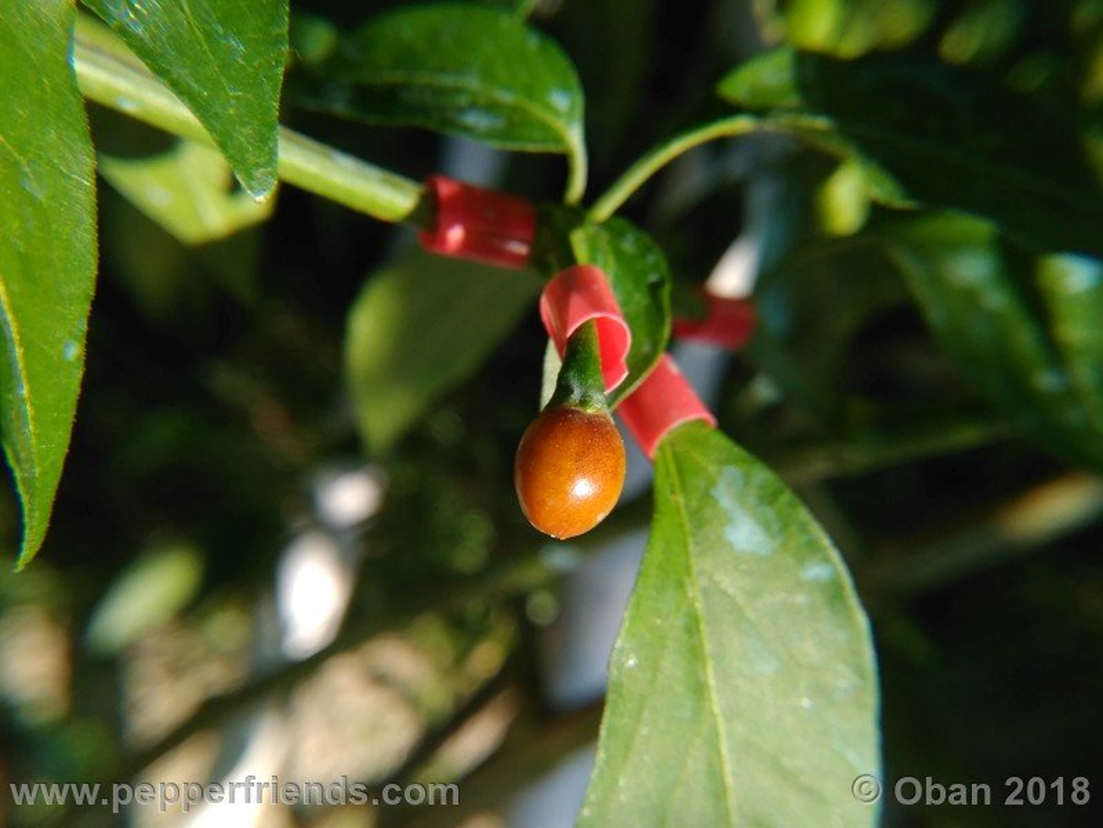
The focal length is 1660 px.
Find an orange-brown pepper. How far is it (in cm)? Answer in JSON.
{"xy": [569, 471], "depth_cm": 9.4}
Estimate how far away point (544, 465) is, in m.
0.095
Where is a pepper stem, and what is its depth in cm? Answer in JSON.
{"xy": [581, 373], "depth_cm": 9.8}
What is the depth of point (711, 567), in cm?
12.1
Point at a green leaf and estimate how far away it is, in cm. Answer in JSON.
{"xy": [735, 660], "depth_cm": 12.1}
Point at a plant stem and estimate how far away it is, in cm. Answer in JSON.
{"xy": [291, 146], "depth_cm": 11.8}
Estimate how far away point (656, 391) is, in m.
0.116
